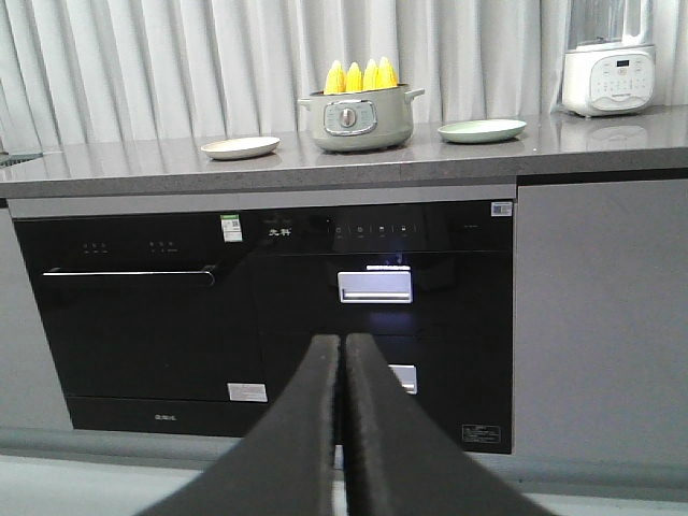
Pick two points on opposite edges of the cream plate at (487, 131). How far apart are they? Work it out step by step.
True size ~ 18.7 cm
Edges: (439, 131), (520, 131)
Size in pixels = 520 - 439 = 81 px
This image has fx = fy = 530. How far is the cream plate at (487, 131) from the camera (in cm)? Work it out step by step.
Depth = focal length * true size / size in pixels = 530 * 18.7 / 81 = 122.4 cm
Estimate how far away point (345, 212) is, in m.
1.15
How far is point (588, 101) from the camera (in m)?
1.36
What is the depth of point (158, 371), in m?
1.41
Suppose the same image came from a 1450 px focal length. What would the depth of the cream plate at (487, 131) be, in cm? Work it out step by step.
Depth = focal length * true size / size in pixels = 1450 * 18.7 / 81 = 334.8 cm
